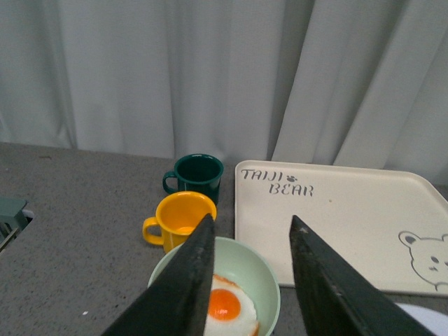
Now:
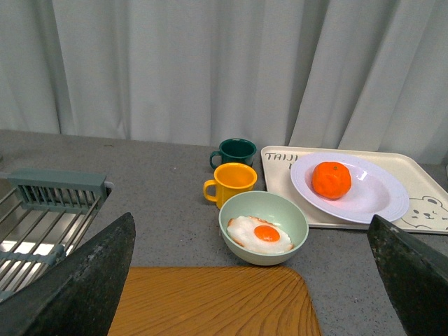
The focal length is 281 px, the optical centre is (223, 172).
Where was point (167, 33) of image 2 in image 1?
[106, 13]
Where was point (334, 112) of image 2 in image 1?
[330, 119]
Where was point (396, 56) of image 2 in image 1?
[413, 47]
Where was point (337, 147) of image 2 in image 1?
[332, 162]
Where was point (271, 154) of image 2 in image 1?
[248, 171]
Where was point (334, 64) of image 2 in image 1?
[330, 57]
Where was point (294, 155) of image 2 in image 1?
[278, 173]
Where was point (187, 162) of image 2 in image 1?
[140, 182]
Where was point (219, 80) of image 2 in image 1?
[180, 76]
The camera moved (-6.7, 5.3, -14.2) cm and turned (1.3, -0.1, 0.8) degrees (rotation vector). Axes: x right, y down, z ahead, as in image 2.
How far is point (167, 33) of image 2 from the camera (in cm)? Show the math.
Match in image 1: (106, 13)
Lens distortion: small
Corrected for the turn = (106, 13) rotated by (-1.3, 0.1, -0.8) degrees = (106, 23)
Shift in x = 106 - 167 = -61 px
Pixels from centre = 106 - 223 = -117 px
Depth = (focal length · move right - pixels from centre · move ahead) / shift = (281 · (-6.7) - (-117) · (-14.2)) / (-61) = (-1882.7 - 1661.4) / (-61) = -3544.1 / (-61) = 58.1 cm
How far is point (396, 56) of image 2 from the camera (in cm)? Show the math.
Match in image 1: (413, 47)
Lens distortion: small
Corrected for the turn = (413, 47) rotated by (-1.3, 0.1, -0.8) degrees = (410, 52)
Shift in x = 410 - 396 = 14 px
Pixels from centre = 410 - 223 = 187 px
Depth = (focal length · move right - pixels from centre · move ahead) / shift = (281 · (-6.7) - 187 · (-14.2)) / 14 = (-1882.7 - (-2655.4)) / 14 = 772.7 / 14 = 55.2 cm
